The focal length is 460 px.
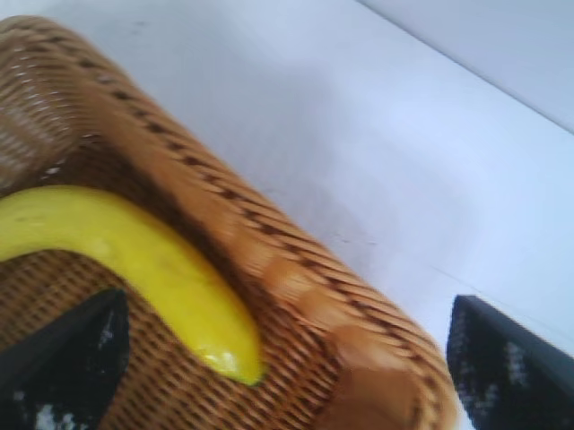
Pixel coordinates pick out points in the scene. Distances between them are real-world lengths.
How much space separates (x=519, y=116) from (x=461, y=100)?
36mm

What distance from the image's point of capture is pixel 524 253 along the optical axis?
269 mm

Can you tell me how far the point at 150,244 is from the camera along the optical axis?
25.6 centimetres

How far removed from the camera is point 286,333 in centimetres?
27.7

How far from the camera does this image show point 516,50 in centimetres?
28.7

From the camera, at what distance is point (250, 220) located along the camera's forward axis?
21.8cm

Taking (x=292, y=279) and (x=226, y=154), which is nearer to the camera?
(x=292, y=279)

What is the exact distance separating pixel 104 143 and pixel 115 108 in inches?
2.85

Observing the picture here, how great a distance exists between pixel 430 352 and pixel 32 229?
0.705ft

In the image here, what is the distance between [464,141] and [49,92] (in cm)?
24.8

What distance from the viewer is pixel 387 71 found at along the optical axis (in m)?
0.301

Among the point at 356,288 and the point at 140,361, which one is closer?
the point at 356,288

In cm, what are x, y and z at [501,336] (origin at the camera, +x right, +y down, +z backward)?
(4.4, 2.7, -9.7)

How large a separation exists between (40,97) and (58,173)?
5.1 cm

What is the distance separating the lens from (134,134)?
0.791 ft

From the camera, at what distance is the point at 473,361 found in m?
0.108

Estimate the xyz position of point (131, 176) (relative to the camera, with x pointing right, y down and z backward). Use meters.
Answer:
(-0.102, -0.018, -0.296)

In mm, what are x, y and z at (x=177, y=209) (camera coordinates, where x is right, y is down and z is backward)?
(-70, 3, -285)

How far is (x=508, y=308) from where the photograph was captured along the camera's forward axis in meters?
0.268

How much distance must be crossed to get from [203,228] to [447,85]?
177 millimetres
